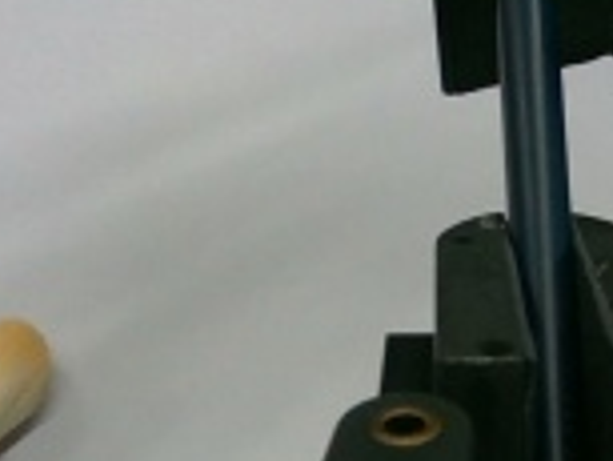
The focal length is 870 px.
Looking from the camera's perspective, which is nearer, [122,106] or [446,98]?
[122,106]

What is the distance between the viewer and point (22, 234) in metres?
0.297

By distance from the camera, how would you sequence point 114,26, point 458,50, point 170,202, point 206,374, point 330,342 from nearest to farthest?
point 458,50
point 206,374
point 330,342
point 170,202
point 114,26

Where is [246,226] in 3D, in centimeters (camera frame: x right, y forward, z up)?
(-2.1, 32.7, 0.1)

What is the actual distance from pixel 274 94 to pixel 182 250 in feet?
0.359

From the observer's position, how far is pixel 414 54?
1.472 ft

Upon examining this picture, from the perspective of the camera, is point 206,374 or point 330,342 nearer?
point 206,374

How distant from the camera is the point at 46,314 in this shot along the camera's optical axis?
27.7 centimetres

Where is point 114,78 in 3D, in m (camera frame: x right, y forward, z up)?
(-0.076, 0.369, 0.062)

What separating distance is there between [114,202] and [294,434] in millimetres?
108

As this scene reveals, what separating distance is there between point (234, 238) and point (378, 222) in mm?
60

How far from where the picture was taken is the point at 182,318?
28.7 centimetres

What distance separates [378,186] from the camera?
363mm

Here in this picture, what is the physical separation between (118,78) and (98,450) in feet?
0.569

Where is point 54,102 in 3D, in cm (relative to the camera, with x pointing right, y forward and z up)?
(-9.3, 34.8, 4.8)

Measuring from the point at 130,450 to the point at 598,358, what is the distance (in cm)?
19.2

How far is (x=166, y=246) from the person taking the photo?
30.9 centimetres

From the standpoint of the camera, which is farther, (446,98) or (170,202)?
(446,98)

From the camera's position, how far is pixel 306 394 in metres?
0.278

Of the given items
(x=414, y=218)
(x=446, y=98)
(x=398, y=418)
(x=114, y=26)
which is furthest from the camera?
(x=446, y=98)

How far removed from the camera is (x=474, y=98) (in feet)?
1.430

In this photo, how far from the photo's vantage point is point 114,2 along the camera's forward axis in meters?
0.410

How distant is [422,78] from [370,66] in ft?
0.090
